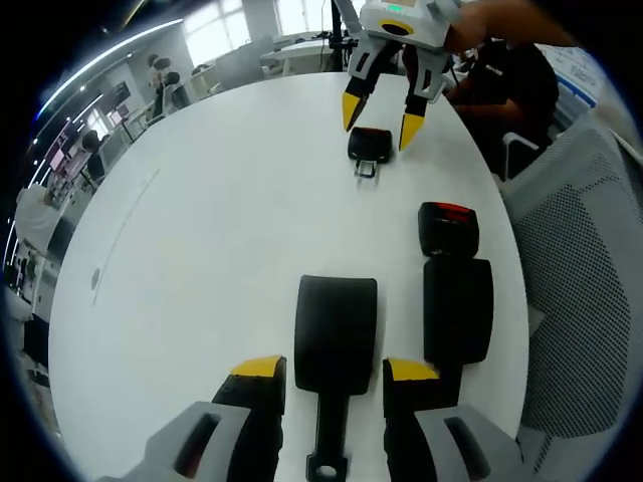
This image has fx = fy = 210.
checking depth order, point 238,181 or point 350,305 nearer the camera? Answer in a sentence.
Answer:
When point 238,181 and point 350,305 are compared by distance to the camera, the closer is point 350,305.
depth of point 177,238
Answer in a sentence.
Answer:
In camera coordinates, point 177,238 has a depth of 19.0cm.
Which is farther out, point 201,106 or point 404,106? Answer in a sentence.
Answer:
Between point 201,106 and point 404,106, the more distant from the lens is point 201,106.
